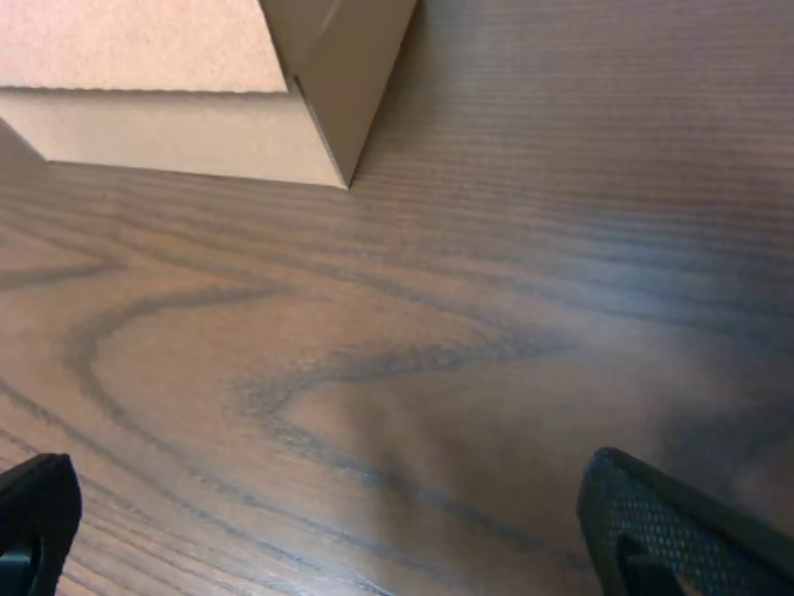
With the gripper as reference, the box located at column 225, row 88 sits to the left.
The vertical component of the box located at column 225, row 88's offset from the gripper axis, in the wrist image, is 6.0 cm up.
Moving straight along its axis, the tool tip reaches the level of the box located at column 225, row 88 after 12.3 cm.
